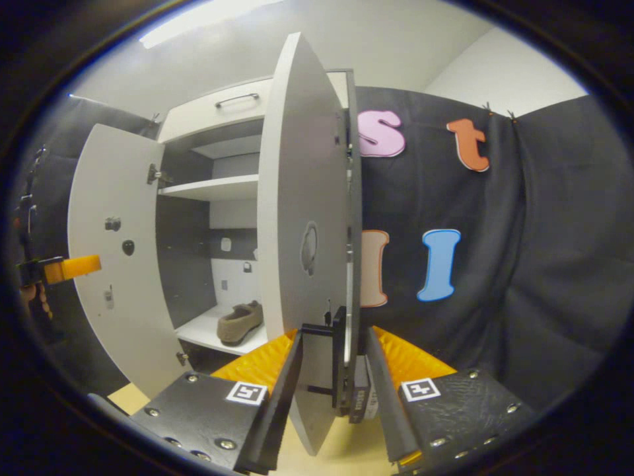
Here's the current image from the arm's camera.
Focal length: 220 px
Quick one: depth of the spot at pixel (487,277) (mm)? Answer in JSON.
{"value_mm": 619}

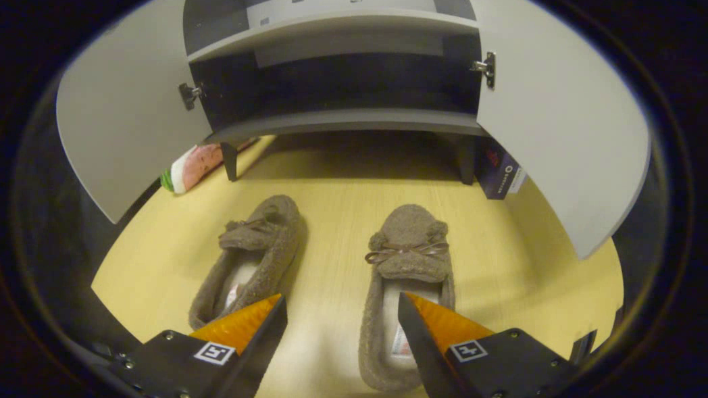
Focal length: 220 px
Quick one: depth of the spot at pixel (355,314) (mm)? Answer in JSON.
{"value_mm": 200}

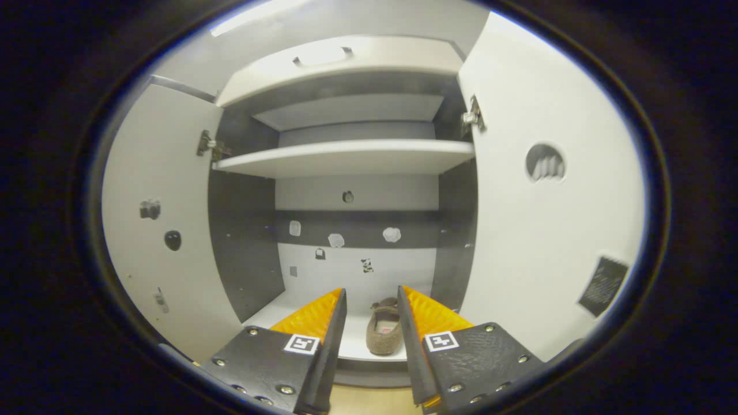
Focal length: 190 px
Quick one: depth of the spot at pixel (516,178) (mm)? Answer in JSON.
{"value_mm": 127}

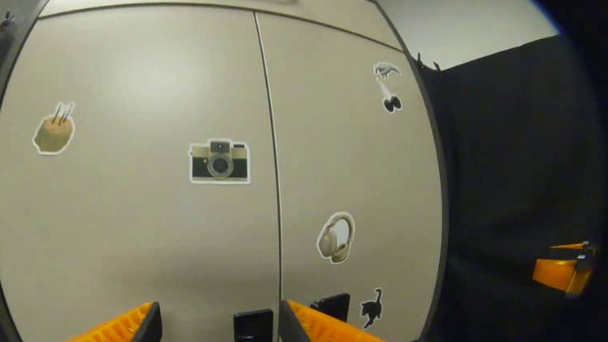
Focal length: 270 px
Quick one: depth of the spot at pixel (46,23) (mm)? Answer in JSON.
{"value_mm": 126}

